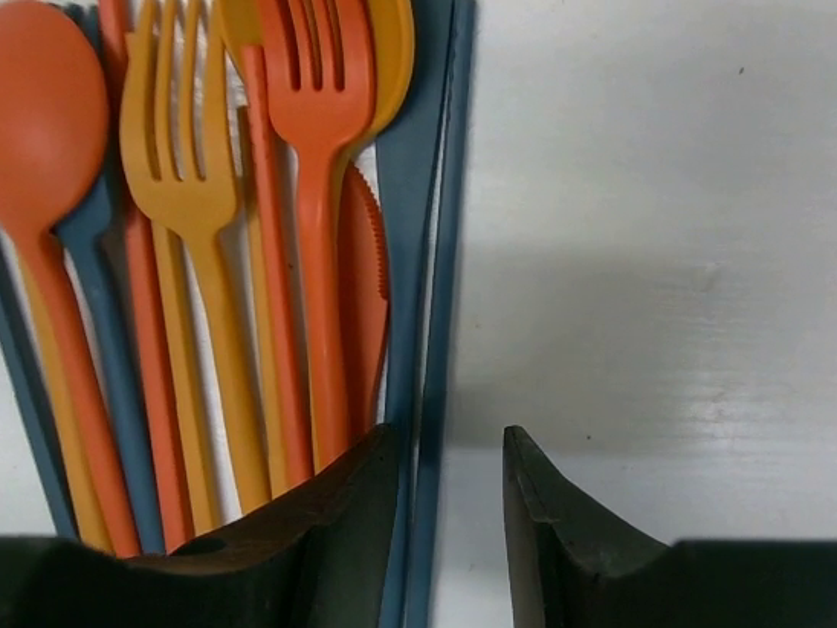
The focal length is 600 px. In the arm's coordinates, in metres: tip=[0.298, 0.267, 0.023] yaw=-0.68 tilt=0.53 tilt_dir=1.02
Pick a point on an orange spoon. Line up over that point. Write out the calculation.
Orange spoon: at (38, 103)
Where the gripper would land: (451, 425)
Gap right in the image: about -0.079 m
Gap up in the image: about 0.077 m
Image right, in the arm's axes = (cos(yaw), sin(yaw)) = (cos(-0.68), sin(-0.68)) = (0.778, -0.629)
Image up, in the arm's axes = (-sin(yaw), cos(yaw)) = (0.629, 0.778)
Move = gap right * image right + gap up * image up = -0.079 * (0.778, -0.629) + 0.077 * (0.629, 0.778) = (-0.013, 0.110) m
Goal = tip + move = (0.298, 0.267) + (-0.013, 0.110) = (0.285, 0.377) m
Distance to move = sqrt((-0.013)^2 + 0.110^2) = 0.111 m
Already lined up (within 0.02 m)? 0.111 >= 0.02, so no
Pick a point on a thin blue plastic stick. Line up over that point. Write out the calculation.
Thin blue plastic stick: at (463, 31)
Where the gripper would land: (451, 425)
Gap right in the image: about 0.004 m
Gap up in the image: about 0.091 m
Image right, in the arm's axes = (cos(yaw), sin(yaw)) = (cos(-0.68), sin(-0.68)) = (0.778, -0.629)
Image up, in the arm's axes = (-sin(yaw), cos(yaw)) = (0.629, 0.778)
Move = gap right * image right + gap up * image up = 0.004 * (0.778, -0.629) + 0.091 * (0.629, 0.778) = (0.060, 0.068) m
Goal = tip + move = (0.298, 0.267) + (0.060, 0.068) = (0.358, 0.335) m
Distance to move = sqrt(0.060^2 + 0.068^2) = 0.091 m
Already lined up (within 0.02 m)? 0.091 >= 0.02, so no
